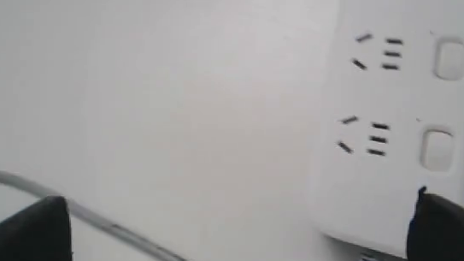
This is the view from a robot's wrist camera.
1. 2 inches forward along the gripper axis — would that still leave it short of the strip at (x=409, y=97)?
yep
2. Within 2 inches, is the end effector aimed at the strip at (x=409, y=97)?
nope
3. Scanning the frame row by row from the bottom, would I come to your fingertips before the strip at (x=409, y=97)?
yep
